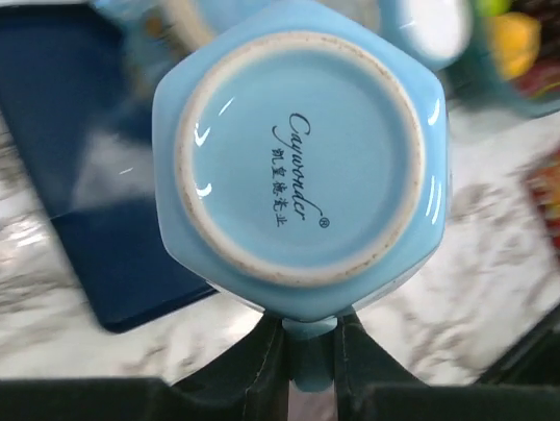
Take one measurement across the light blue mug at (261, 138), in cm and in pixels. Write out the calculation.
Physical size ≈ 7.0 cm
Endpoints: (166, 76), (433, 250)
Apparent size = √((433 − 166)² + (250 − 76)²) = 319 px
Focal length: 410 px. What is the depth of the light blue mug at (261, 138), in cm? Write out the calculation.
Distance = focal length × physical size ÷ apparent size = 410 × 7.0 ÷ 319 = 9.0 cm
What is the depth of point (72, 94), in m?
0.276
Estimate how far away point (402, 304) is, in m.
0.443
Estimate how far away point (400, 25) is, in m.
0.321
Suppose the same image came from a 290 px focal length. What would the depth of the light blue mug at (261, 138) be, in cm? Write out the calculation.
Distance = focal length × physical size ÷ apparent size = 290 × 7.0 ÷ 319 = 6.4 cm
